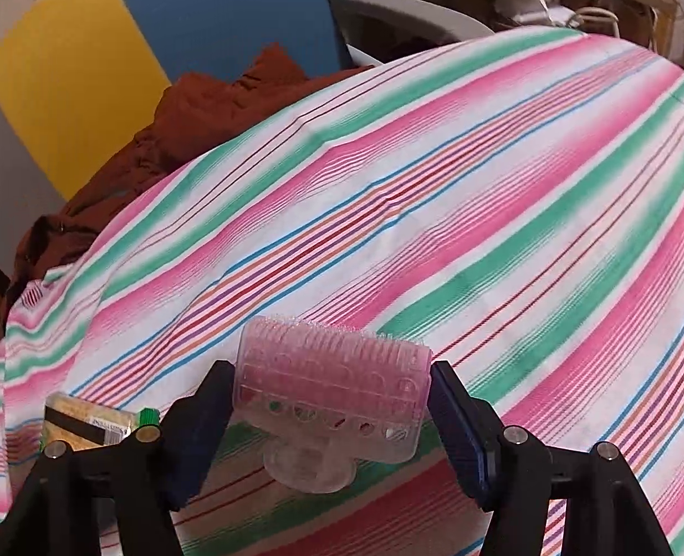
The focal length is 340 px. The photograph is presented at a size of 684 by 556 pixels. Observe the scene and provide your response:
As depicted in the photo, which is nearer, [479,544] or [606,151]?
[479,544]

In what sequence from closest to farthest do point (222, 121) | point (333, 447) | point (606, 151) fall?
1. point (333, 447)
2. point (606, 151)
3. point (222, 121)

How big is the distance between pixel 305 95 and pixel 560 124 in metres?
0.19

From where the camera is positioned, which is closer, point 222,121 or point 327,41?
point 222,121

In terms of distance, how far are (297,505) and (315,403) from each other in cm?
5.8

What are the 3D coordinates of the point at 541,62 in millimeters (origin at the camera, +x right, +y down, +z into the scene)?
(174, -184, 213)

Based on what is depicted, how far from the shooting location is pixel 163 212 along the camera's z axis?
22.3 cm

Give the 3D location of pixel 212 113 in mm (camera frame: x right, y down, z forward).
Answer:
(-103, -132, 236)

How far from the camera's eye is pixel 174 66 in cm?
53.1

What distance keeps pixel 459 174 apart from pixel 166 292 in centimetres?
18.9

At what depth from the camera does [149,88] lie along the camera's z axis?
53.8 cm

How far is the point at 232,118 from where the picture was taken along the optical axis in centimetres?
23.7

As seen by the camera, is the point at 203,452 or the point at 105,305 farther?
the point at 105,305

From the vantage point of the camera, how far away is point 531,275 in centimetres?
14.4

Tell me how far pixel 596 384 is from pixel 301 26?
75.9cm

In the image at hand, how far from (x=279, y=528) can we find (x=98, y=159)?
0.79 meters

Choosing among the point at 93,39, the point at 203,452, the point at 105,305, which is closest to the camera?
the point at 203,452

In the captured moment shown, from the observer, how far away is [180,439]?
0.07 metres

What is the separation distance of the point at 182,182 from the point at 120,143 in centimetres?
55.4

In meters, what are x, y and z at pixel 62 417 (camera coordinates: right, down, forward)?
(-0.171, 0.087, 0.144)

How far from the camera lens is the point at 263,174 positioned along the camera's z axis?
8.29 inches

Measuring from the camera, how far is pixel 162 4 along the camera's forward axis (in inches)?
17.16

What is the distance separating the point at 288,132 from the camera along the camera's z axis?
0.22 meters
